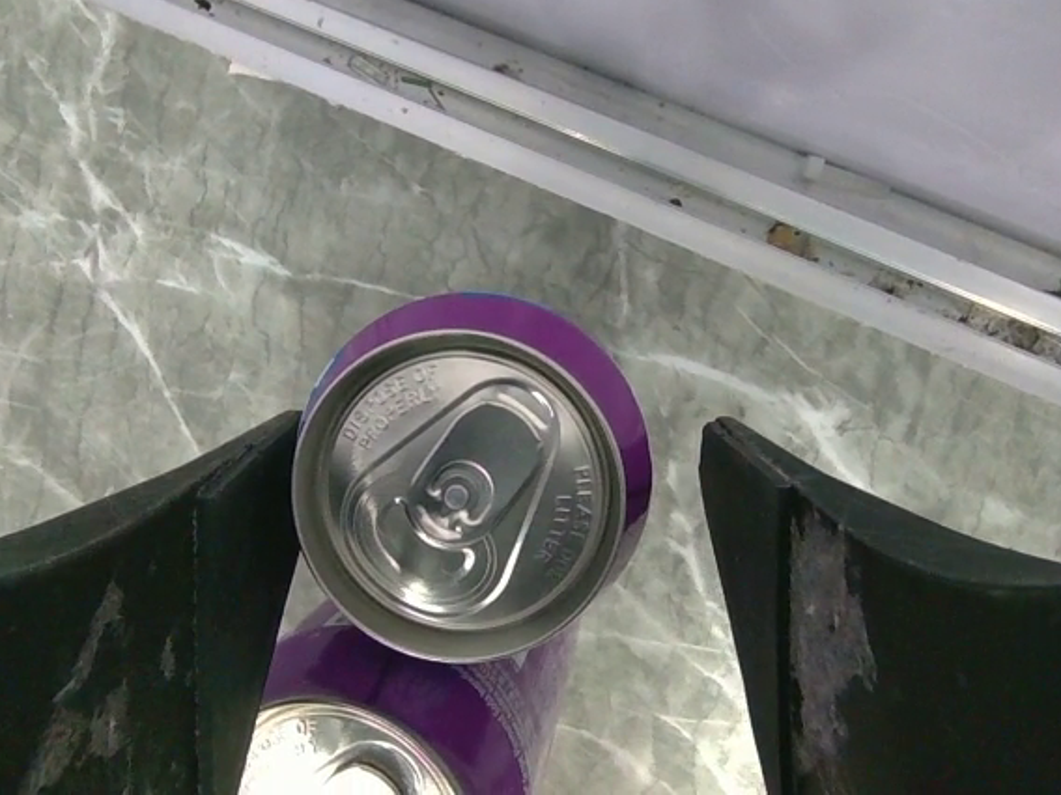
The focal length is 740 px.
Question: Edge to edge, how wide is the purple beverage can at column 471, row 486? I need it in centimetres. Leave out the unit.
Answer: 6.2

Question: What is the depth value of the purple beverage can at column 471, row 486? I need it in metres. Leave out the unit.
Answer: 0.121

